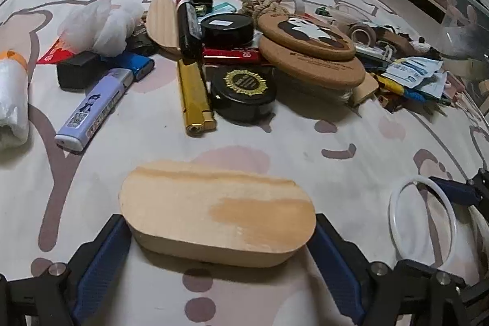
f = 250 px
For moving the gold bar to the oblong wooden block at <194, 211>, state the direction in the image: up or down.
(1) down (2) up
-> 1
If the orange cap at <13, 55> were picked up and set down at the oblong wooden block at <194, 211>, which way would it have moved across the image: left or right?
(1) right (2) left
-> 1
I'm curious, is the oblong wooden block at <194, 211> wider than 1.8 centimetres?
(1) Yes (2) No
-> 1
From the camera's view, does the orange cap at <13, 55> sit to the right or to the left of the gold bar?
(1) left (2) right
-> 1
